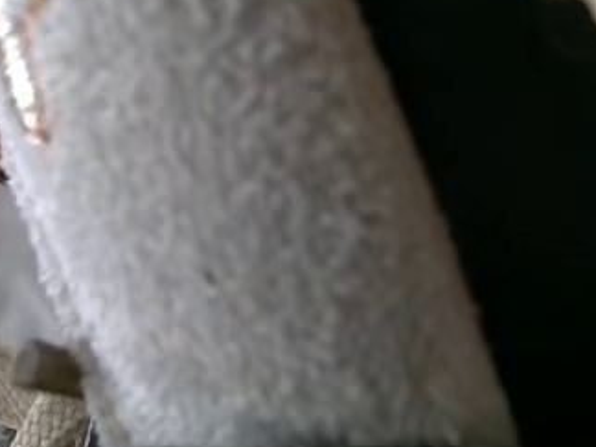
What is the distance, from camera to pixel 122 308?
0.205 feet

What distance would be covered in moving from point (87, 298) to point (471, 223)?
1.34 inches

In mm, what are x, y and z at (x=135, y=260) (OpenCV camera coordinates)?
(-13, 3, 60)

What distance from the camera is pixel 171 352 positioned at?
0.202 feet

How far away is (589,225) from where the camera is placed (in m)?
0.061

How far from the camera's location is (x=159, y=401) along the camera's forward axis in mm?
64

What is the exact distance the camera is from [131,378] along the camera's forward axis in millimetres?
65

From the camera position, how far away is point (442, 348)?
0.193 ft

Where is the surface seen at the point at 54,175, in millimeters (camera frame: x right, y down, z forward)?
(-21, -4, 61)

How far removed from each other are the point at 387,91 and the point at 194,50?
1.5cm

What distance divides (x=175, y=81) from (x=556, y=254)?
0.112 ft

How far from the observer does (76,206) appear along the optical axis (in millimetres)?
61

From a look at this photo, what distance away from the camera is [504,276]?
62 mm

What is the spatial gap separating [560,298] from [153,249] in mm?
34

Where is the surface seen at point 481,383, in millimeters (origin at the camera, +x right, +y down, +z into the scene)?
(15, 13, 60)

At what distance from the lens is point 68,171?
0.060 meters

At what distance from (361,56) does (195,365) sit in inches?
1.11
